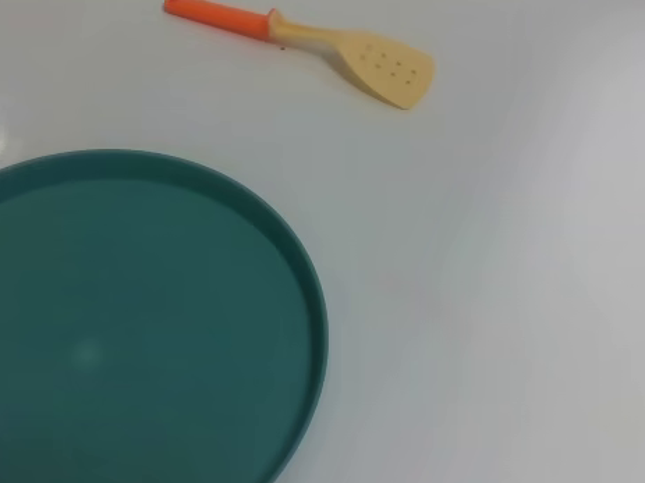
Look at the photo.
- Need the closer of the spot at (138, 479) and the orange-handled spatula @ (307, 39) to the camera.
- the spot at (138, 479)
- Please tell me the depth of the spot at (163, 3) as seen from the camera.
- 56.2 centimeters
- The spot at (383, 100) or the spot at (308, 384), which one's closer?
- the spot at (308, 384)
